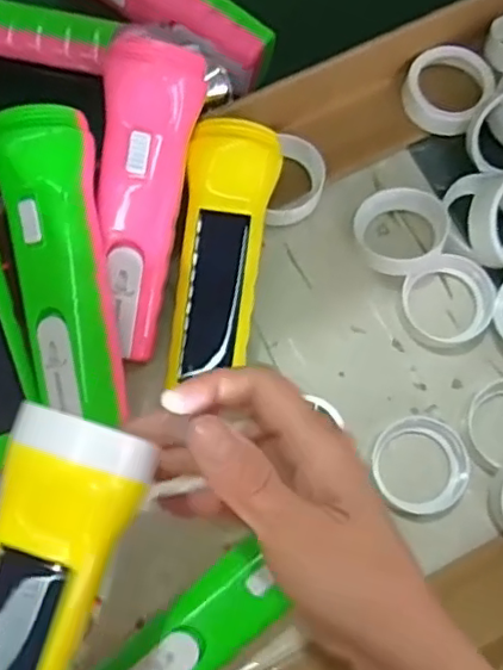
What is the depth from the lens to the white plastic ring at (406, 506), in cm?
38.2
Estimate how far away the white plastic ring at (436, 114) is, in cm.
42.1
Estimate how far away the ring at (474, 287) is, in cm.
39.5
